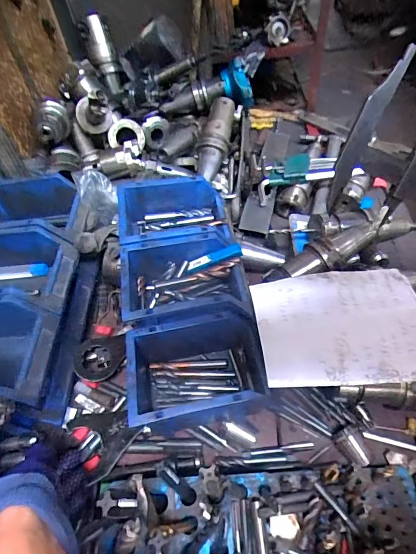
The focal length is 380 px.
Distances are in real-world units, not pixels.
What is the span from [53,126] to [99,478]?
1.685 feet

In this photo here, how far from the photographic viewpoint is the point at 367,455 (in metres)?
0.391

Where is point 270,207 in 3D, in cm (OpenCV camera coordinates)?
(10.0, -11.2, 60.5)

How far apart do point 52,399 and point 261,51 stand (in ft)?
4.518

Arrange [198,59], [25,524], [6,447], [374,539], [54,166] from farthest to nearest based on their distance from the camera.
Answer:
[198,59], [54,166], [6,447], [374,539], [25,524]

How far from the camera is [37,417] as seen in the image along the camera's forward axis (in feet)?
1.344

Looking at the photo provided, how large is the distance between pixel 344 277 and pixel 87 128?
1.603ft

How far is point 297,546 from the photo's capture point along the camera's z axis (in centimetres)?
32.3

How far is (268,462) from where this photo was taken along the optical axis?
407 millimetres

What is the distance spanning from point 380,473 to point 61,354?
0.381 m

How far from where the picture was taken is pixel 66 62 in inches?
29.43

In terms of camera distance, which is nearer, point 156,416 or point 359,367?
point 156,416

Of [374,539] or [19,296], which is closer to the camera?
[374,539]

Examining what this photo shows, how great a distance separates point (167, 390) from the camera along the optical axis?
434 mm

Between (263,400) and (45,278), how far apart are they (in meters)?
0.332

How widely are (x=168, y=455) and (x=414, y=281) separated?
38.8cm

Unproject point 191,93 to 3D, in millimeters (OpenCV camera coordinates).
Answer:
(-31, -335, 688)

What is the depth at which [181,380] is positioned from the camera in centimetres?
43.7

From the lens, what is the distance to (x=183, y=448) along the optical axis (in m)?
0.416

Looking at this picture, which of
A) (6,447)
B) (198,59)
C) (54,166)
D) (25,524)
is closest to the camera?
(25,524)

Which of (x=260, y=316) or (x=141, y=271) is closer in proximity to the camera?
(x=260, y=316)

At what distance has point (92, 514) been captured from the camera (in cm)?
38.3

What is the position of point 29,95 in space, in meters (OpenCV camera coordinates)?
(-0.302, -0.307, 0.638)
